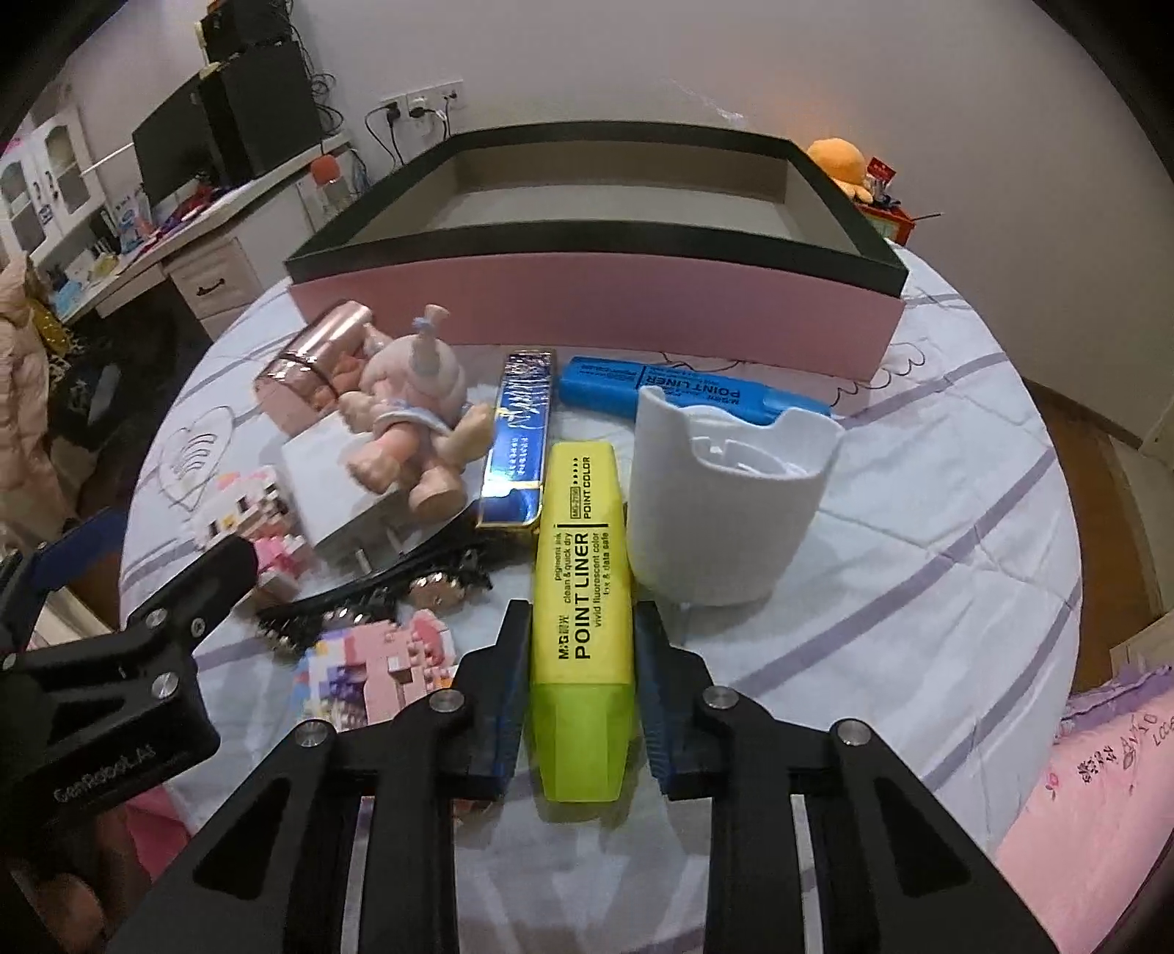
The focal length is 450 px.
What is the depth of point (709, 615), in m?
0.125
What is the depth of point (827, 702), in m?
0.106
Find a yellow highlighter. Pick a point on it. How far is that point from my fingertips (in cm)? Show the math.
Where the fingertips would meet: pixel (582, 627), depth: about 12.9 cm
Yellow highlighter: pixel (580, 674), depth: about 10.2 cm
Ahead = object depth - fingertip depth = 10.2 - 12.9 = -2.7 cm
Right of the fingertips: about -0.1 cm
Down from the fingertips: about 0.4 cm
Total distance = sqrt(ahead^2 + right^2 + down^2) = sqrt((-2.7)^2 + (-0.1)^2 + 0.4^2) = 2.7 cm
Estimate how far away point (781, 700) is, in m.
0.109
